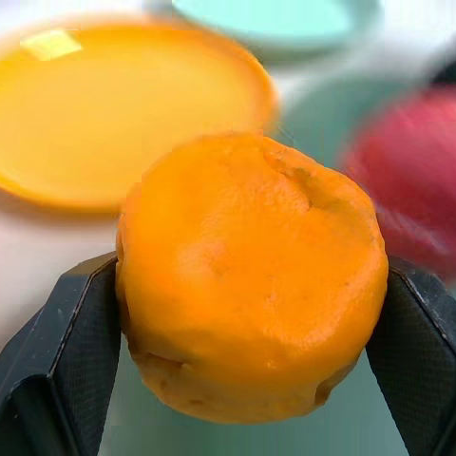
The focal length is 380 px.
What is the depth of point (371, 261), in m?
0.076
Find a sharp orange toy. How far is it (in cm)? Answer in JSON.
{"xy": [250, 275], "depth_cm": 7.3}
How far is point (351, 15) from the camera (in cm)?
35.1
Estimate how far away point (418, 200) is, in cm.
12.8
